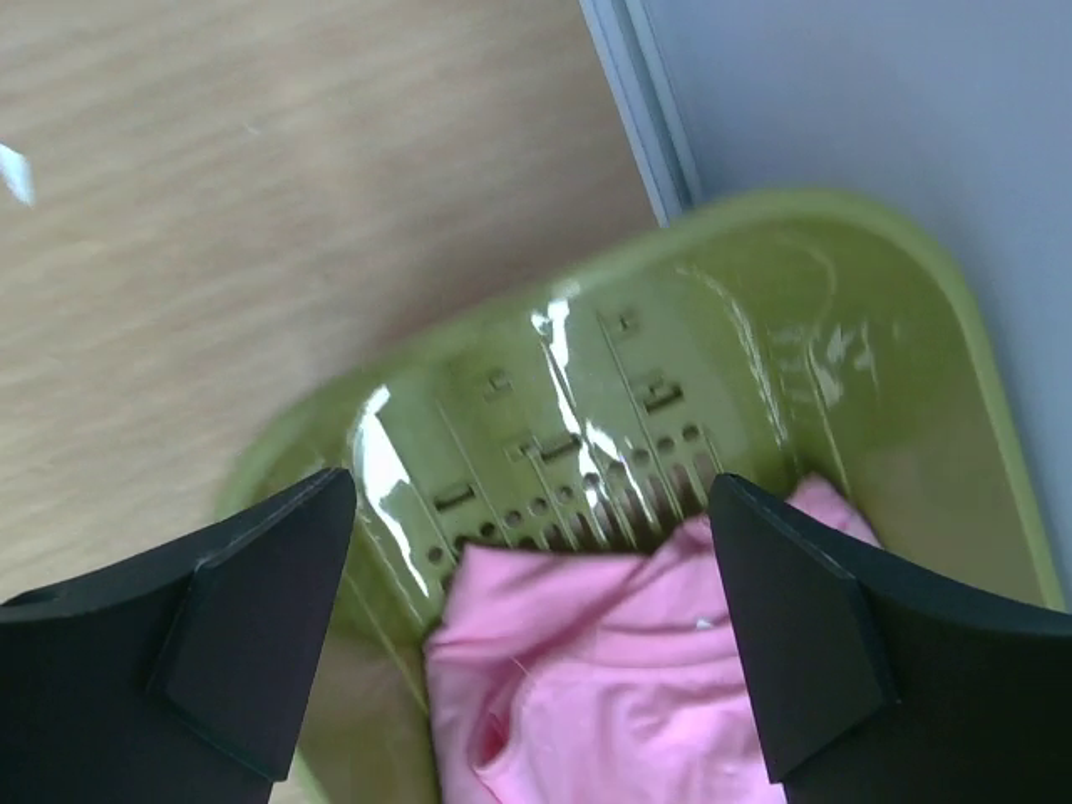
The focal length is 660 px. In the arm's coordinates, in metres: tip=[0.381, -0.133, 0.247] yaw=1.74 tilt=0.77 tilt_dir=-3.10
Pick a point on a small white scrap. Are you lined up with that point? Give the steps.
Small white scrap: pixel (17, 171)
Where the gripper would land if it went straight down: (486, 389)
Error right in the picture: about -0.233 m
Error up in the picture: about 0.109 m
Picture right, in the arm's axes = (cos(yaw), sin(yaw)) = (cos(1.74), sin(1.74)) = (-0.168, 0.986)
Picture up, in the arm's axes = (-sin(yaw), cos(yaw)) = (-0.986, -0.168)
Move = error right * picture right + error up * picture up = -0.233 * (-0.168, 0.986) + 0.109 * (-0.986, -0.168) = (-0.068, -0.248) m
New position = tip + move = (0.381, -0.133) + (-0.068, -0.248) = (0.313, -0.381) m
Distance to move = sqrt((-0.068)^2 + (-0.248)^2) = 0.257 m
Lined up (within 0.02 m)? 0.257 >= 0.02, so no
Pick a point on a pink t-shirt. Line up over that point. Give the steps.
Pink t-shirt: pixel (587, 679)
Where the gripper would land if it went straight down: (486, 389)
Error right in the picture: about 0.050 m
Error up in the picture: about -0.146 m
Picture right, in the arm's axes = (cos(yaw), sin(yaw)) = (cos(1.74), sin(1.74)) = (-0.168, 0.986)
Picture up, in the arm's axes = (-sin(yaw), cos(yaw)) = (-0.986, -0.168)
Move = error right * picture right + error up * picture up = 0.050 * (-0.168, 0.986) + (-0.146) * (-0.986, -0.168) = (0.136, 0.074) m
New position = tip + move = (0.381, -0.133) + (0.136, 0.074) = (0.517, -0.059) m
Distance to move = sqrt(0.136^2 + 0.074^2) = 0.155 m
Lined up before the move (within 0.02 m)? 0.155 >= 0.02, so no
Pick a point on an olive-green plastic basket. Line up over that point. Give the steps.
Olive-green plastic basket: pixel (779, 335)
Where the gripper would land if it went straight down: (486, 389)
Error right in the picture: about 0.158 m
Error up in the picture: about 0.031 m
Picture right, in the arm's axes = (cos(yaw), sin(yaw)) = (cos(1.74), sin(1.74)) = (-0.168, 0.986)
Picture up, in the arm's axes = (-sin(yaw), cos(yaw)) = (-0.986, -0.168)
Move = error right * picture right + error up * picture up = 0.158 * (-0.168, 0.986) + 0.031 * (-0.986, -0.168) = (-0.057, 0.151) m
New position = tip + move = (0.381, -0.133) + (-0.057, 0.151) = (0.324, 0.018) m
Distance to move = sqrt((-0.057)^2 + 0.151^2) = 0.161 m
Lined up before the move (within 0.02 m)? 0.161 >= 0.02, so no
